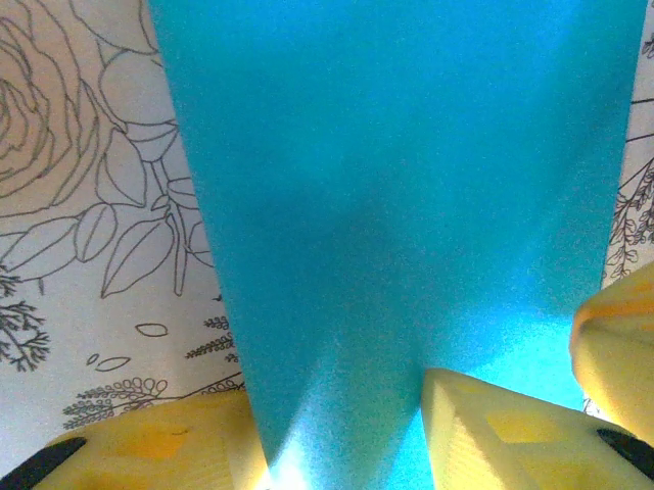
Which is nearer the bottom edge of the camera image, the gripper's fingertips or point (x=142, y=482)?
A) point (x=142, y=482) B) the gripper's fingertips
A
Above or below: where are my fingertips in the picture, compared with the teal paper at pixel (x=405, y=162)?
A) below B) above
A
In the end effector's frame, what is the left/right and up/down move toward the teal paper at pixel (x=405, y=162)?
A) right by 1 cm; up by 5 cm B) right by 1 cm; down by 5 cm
A
